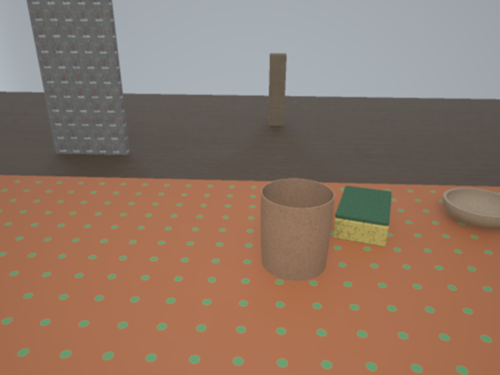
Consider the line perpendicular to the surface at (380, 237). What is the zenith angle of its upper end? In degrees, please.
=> 90 degrees
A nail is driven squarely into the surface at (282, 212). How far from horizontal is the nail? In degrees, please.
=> 0 degrees
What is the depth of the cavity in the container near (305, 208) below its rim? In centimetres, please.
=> 8.1 cm
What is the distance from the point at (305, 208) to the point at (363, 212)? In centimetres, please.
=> 14.5 cm
